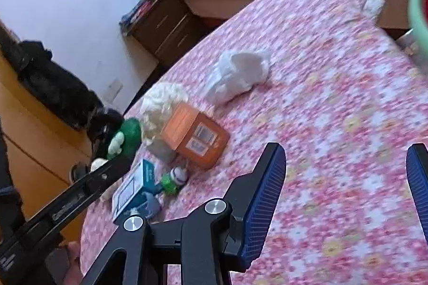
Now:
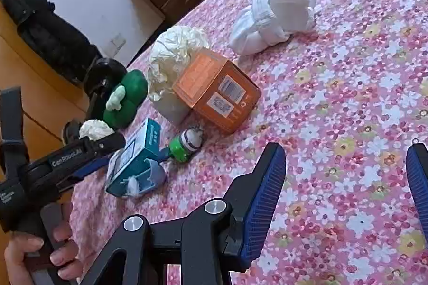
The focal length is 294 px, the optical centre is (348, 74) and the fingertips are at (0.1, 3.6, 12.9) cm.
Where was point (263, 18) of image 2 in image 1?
[227, 73]
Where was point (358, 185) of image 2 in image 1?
[296, 204]
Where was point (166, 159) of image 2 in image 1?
[160, 192]
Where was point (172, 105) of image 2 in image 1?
[162, 148]
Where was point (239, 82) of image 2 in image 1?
[211, 128]
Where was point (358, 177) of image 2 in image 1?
[297, 198]
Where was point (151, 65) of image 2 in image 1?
[142, 116]
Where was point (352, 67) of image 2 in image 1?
[295, 111]
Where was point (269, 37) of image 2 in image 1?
[235, 89]
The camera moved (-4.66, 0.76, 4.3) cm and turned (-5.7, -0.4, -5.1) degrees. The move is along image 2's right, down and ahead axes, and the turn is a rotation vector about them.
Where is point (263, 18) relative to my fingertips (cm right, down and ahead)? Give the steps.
Same point in image 1: (227, 73)
Lens distortion: too large to triangulate
Estimated depth ~ 23.2 cm
Right of the camera ~ -7.0 cm
Down from the camera ~ -4.6 cm
Offset = (right, down, depth) - fingertips = (-7.0, -4.6, 23.2) - (0.1, 3.6, 12.9) = (-7.1, -8.2, 10.3) cm
If I closed now, would that point be between the fingertips? no
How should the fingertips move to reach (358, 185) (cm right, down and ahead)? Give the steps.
Same point in image 1: (296, 204)
Lens distortion: too large to triangulate
Estimated depth ~ 14.9 cm
Right of the camera ~ 0.5 cm
Down from the camera ~ 5.9 cm
Offset = (right, down, depth) - fingertips = (0.5, 5.9, 14.9) - (0.1, 3.6, 12.9) = (0.4, 2.3, 2.0) cm
If I closed now, would that point be between the fingertips? no
